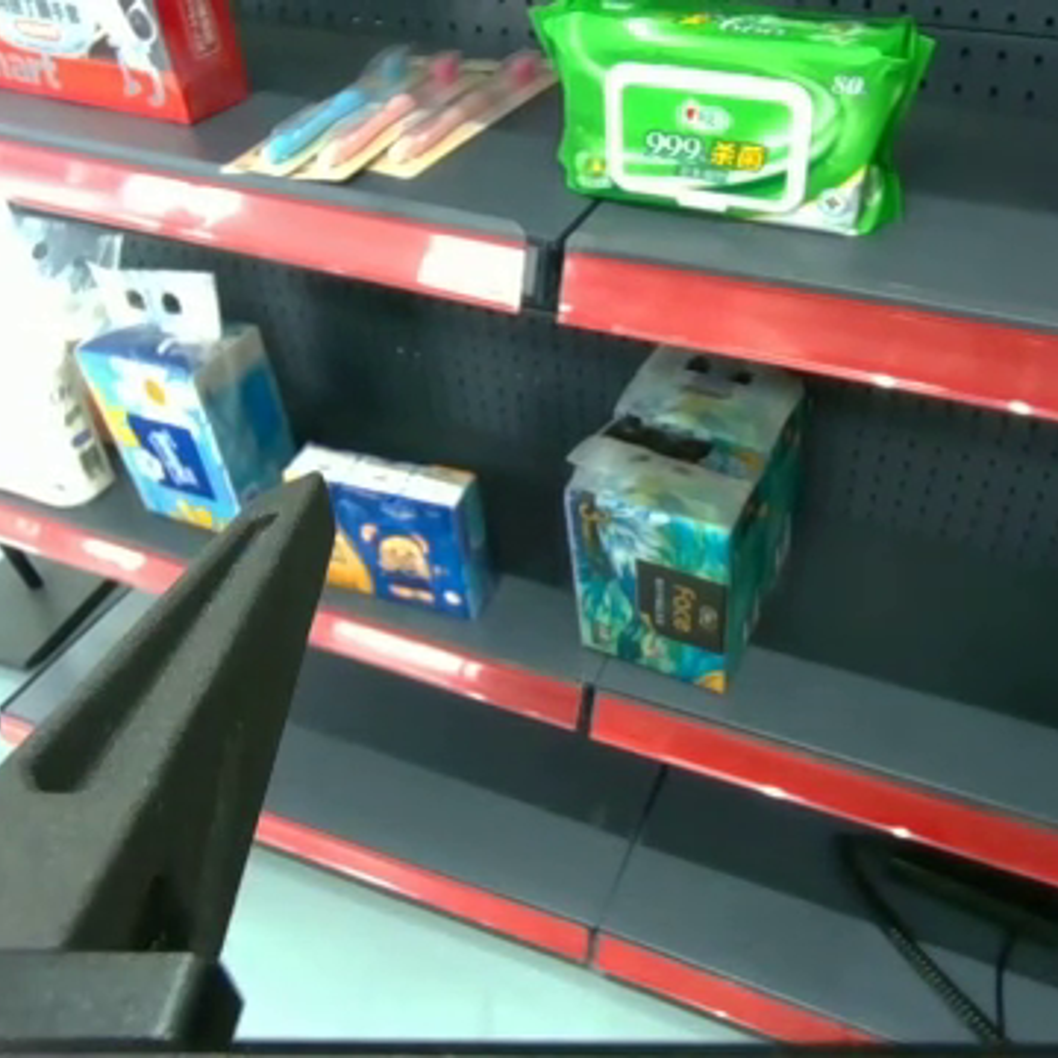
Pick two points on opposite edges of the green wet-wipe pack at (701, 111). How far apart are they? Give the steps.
Actual size ≈ 18.0 cm
Edge pixels: (564, 101), (895, 127)
Size in pixels = sqrt((895 - 564)^2 + (127 - 101)^2) = 332 px
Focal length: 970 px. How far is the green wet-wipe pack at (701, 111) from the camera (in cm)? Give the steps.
Distance from the camera = focal length * actual size / size in pixels = 970 * 18.0 / 332 = 52.6 cm
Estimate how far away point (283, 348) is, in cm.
99.8
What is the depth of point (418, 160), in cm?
60.4
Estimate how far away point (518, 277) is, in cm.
54.5
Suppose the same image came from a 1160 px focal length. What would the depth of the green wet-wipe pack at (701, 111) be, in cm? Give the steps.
Distance from the camera = focal length * actual size / size in pixels = 1160 * 18.0 / 332 = 62.9 cm
